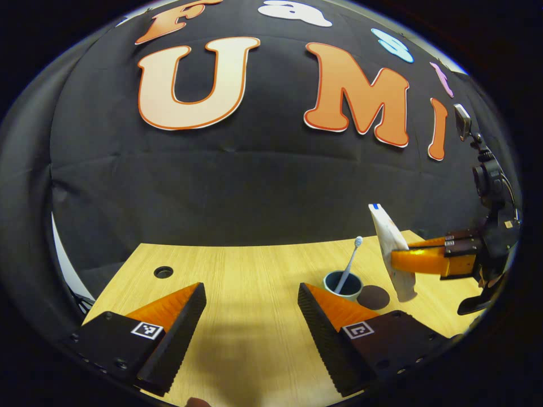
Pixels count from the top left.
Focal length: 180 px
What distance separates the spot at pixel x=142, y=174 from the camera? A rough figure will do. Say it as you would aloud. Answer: Thirty-seven centimetres
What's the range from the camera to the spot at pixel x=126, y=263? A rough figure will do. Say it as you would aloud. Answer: Thirty-seven centimetres
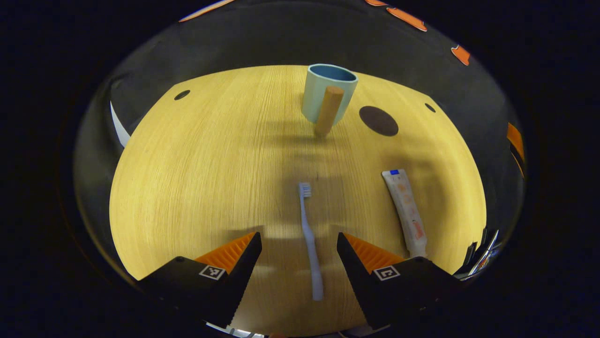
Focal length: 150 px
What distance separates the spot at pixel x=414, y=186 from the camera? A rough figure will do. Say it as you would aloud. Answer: Nineteen centimetres
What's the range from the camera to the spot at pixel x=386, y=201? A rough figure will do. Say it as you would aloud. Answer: Seventeen centimetres
